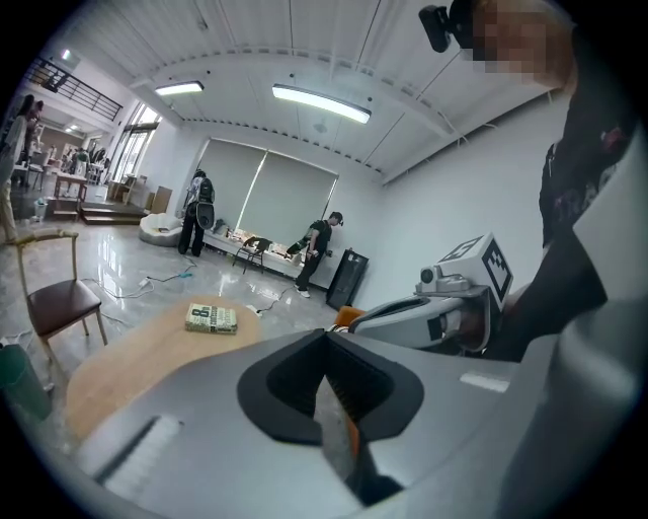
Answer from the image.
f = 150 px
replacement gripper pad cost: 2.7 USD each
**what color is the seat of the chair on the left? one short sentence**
The chair's seat is dark brown.

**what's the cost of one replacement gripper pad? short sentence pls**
One replacement gripper pad costs 2.7 USD.

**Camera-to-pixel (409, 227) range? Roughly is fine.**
2.0 m.

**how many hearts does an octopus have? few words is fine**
Three hearts

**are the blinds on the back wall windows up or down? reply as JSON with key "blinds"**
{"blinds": "down"}

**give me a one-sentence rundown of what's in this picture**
A fisheye gripper-camera view of a bright, white-walled room with a wooden table, a chair, several people in the background, and a person holding another device with a black-and-white marker cube at the right.

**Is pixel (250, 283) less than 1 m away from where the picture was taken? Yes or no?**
No.

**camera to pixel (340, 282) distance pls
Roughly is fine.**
2.7 m.

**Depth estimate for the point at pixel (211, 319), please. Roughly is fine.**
0.6 m.

